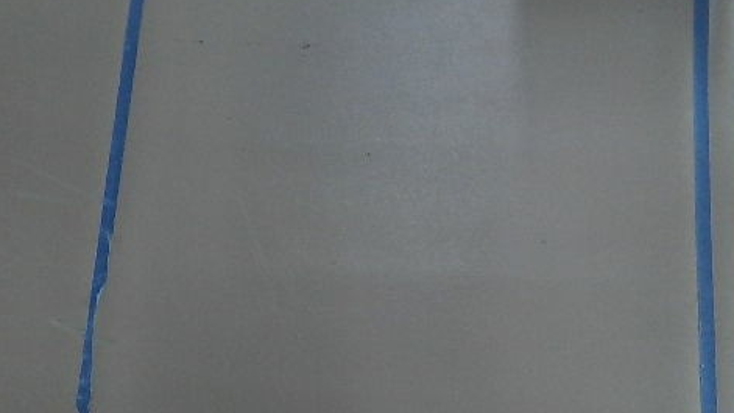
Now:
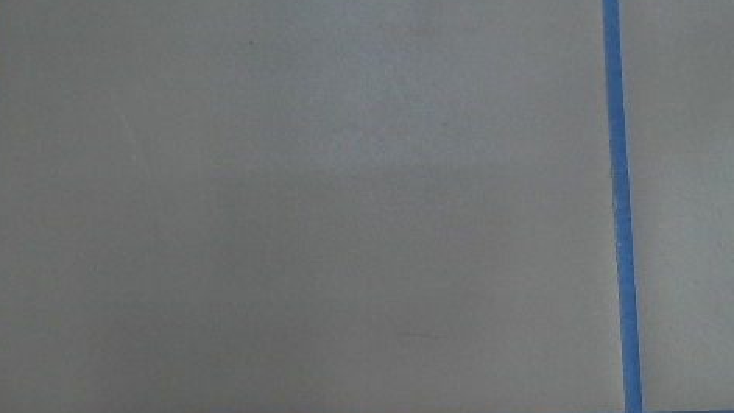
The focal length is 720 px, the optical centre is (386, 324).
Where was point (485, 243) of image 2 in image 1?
[576, 356]
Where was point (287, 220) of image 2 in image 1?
[392, 321]
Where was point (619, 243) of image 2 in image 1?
[703, 365]
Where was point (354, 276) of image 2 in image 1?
[451, 378]
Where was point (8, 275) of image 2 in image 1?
[130, 354]
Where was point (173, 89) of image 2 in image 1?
[294, 193]
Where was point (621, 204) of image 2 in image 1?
[705, 328]
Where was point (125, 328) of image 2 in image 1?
[235, 411]
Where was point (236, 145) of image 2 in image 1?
[348, 248]
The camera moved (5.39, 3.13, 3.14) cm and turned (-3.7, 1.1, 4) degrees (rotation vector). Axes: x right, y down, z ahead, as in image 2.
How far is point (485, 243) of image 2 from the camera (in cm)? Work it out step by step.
Same point in image 1: (576, 356)
Lens distortion: small
Without the rotation = (576, 356) rotated by (3.7, -1.1, -4) degrees = (561, 297)
Shift in x = 561 - 485 = 76 px
Pixels from centre = 561 - 386 = 175 px
Depth = (focal length * move right - pixels from centre * move ahead) / shift = (720 * 5.39 - 175 * 3.14) / 76 = (3880.8 - 549.5) / 76 = 3331.3 / 76 = 43.8 cm
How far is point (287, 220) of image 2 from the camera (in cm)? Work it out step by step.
Same point in image 1: (392, 321)
Lens distortion: small
Without the rotation = (392, 321) rotated by (3.7, -1.1, -4) degrees = (376, 275)
Shift in x = 376 - 287 = 89 px
Pixels from centre = 376 - 386 = -10 px
Depth = (focal length * move right - pixels from centre * move ahead) / shift = (720 * 5.39 - (-10) * 3.14) / 89 = (3880.8 - (-31.4)) / 89 = 3912.2 / 89 = 44.0 cm
